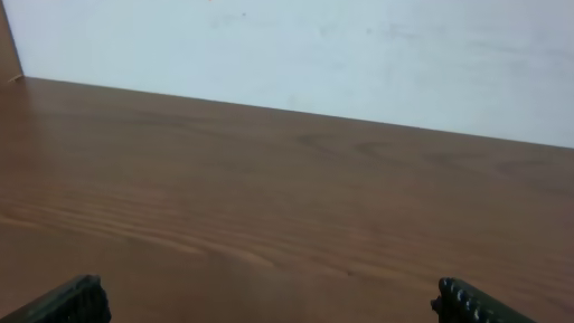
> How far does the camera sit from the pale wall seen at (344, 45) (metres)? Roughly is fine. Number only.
0.57
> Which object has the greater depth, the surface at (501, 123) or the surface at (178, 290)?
surface at (501, 123)
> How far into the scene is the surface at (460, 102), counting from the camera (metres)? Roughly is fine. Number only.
0.59
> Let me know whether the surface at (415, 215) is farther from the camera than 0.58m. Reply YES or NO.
NO
